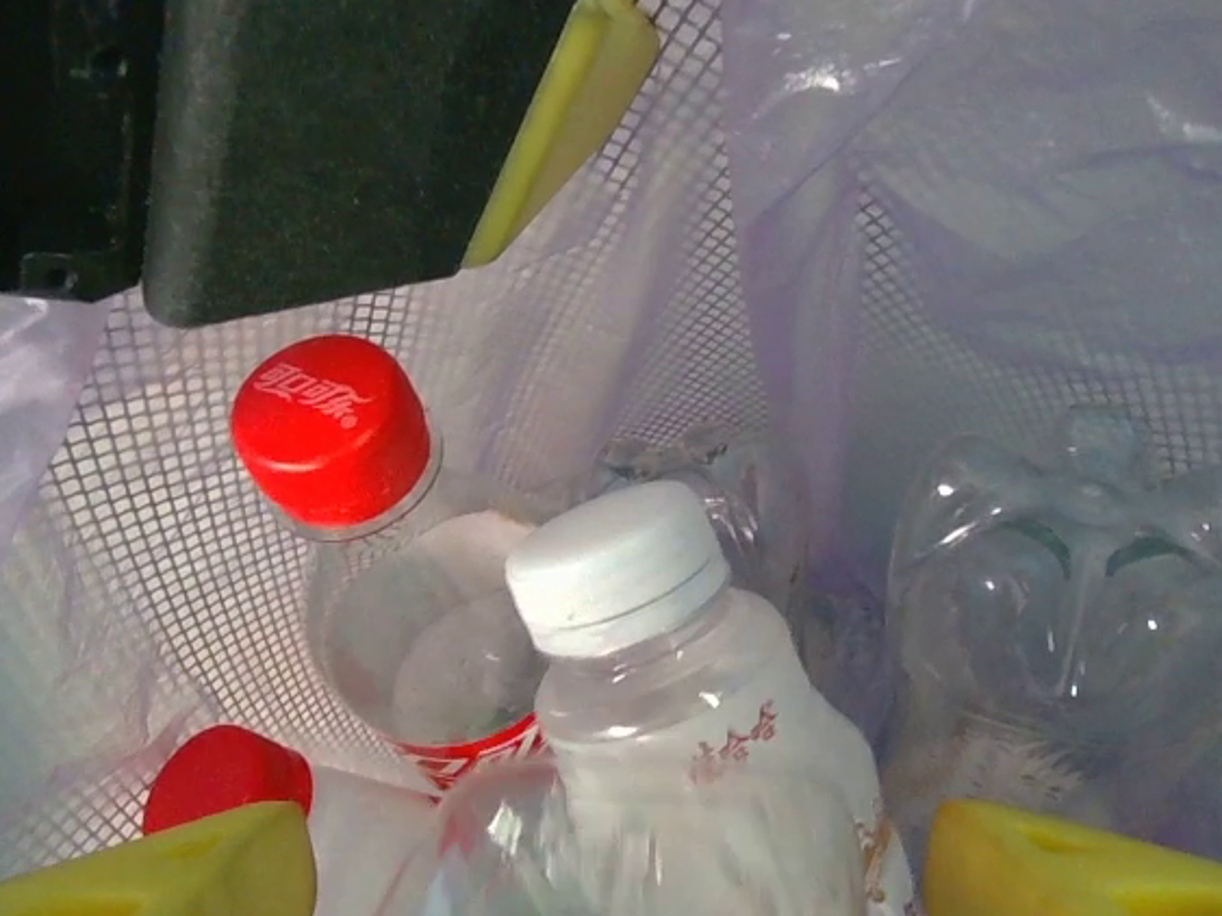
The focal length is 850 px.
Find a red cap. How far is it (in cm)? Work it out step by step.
Position in the image: (328, 424)
Opposite edges: (289, 348), (373, 517)
Size in the image = sqrt((373 - 289)^2 + (517 - 348)^2) = 189 px
Actual size: about 3.1 cm
Depth = focal length * actual size / size in the image = 850 * 3.1 / 189 = 13.9 cm
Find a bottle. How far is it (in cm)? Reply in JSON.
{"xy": [676, 667], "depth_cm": 15.6}
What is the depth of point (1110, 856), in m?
0.074
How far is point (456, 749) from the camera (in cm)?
18.9
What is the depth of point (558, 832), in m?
0.150
